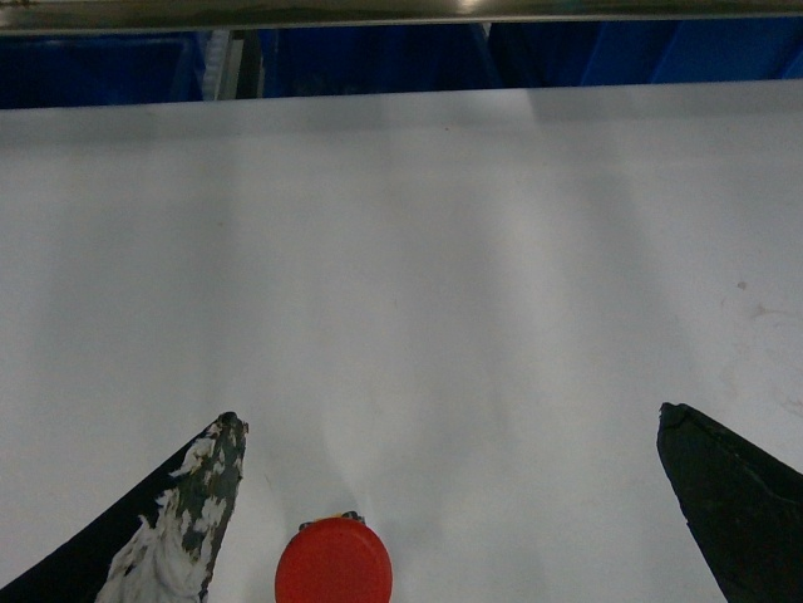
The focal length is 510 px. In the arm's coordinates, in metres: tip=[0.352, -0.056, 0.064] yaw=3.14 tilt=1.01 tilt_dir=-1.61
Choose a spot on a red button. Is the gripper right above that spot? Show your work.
Red button: pixel (333, 565)
Going straight down, the gripper lands at: (418, 513)
Offset right in the image ≈ -0.030 m
Offset up in the image ≈ -0.023 m
Image right, in the arm's axes = (cos(yaw), sin(yaw)) = (cos(3.14), sin(3.14)) = (-1.000, 0.002)
Image up, in the arm's axes = (-sin(yaw), cos(yaw)) = (-0.002, -1.000)
Move = offset right * image right + offset up * image up = -0.030 * (-1.000, 0.002) + (-0.023) * (-0.002, -1.000) = (0.030, 0.023) m
New position = tip + move = (0.352, -0.056) + (0.030, 0.023) = (0.382, -0.033) m
Length of the move = sqrt(0.030^2 + 0.023^2) = 0.038 m
Lined up (within 0.02 m)? 0.038 >= 0.02, so no
